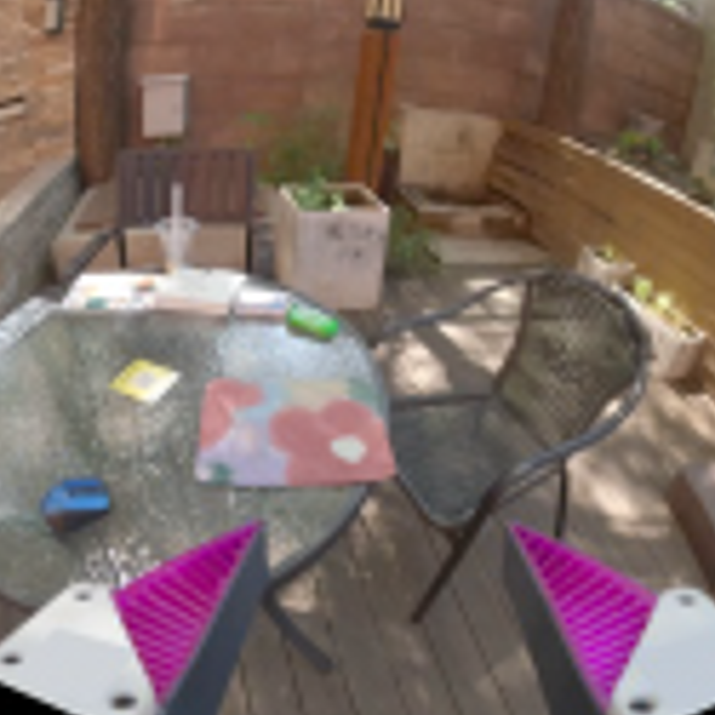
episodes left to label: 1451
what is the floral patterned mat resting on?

The floral mat is resting on the glass-topped table.

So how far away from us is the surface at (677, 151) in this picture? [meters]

approx. 4.36 meters

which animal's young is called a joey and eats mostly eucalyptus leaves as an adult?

That's the koala.

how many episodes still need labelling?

There are 1451 episodes left to label.

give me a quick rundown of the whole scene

It's an outdoor patio with wooden decking, seating and a few planters against a wall. Assorted small items are spread out in front of the gripper, including a blue object, a green object and a clear cup with a straw. Sunlight and shadow fall across the floor.

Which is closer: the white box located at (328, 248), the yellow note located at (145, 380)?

the yellow note

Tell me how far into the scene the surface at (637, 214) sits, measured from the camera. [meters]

approx. 2.47 meters

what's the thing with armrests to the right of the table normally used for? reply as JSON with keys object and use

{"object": "chair", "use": "sitting on"}

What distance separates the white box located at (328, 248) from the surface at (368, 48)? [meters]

approx. 1.11 meters

